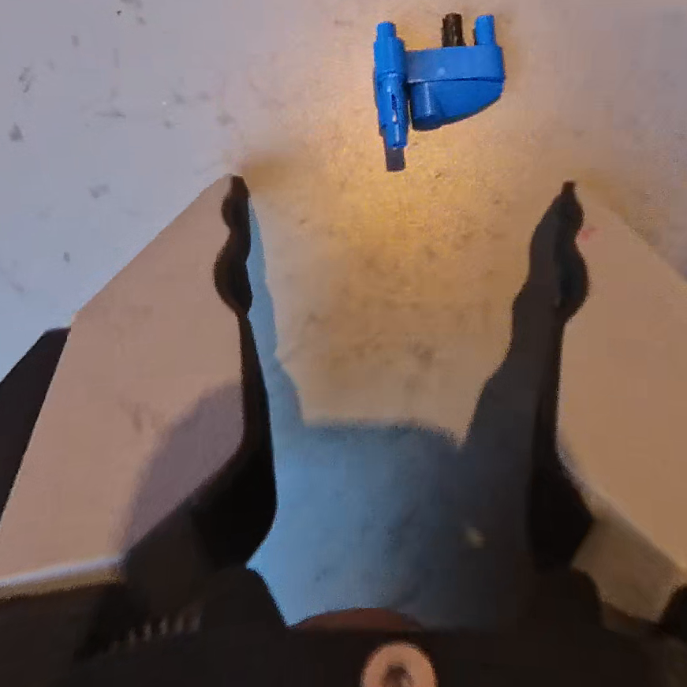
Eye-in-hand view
distance from camera to the surface at (67, 137)? No need to be exact. Spell it out.
fifteen centimetres

The surface at (293, 72) is how far from the camera? No need to be exact. Spell it out.
fifteen centimetres

At what distance from the camera does the surface at (504, 397) appear? No need to be exact. Spell it out.
fifteen centimetres

Could you check if the surface at (48, 275) is closer to the camera than 7 centimetres?
no

does the surface at (13, 344) sit further than 25 centimetres away from the lens
no

Quick one: depth of the surface at (334, 280)? No need to be exact. Spell it out.
fifteen centimetres

Depth of the surface at (66, 102) from the viewer? No need to be exact. Spell it out.
fifteen centimetres

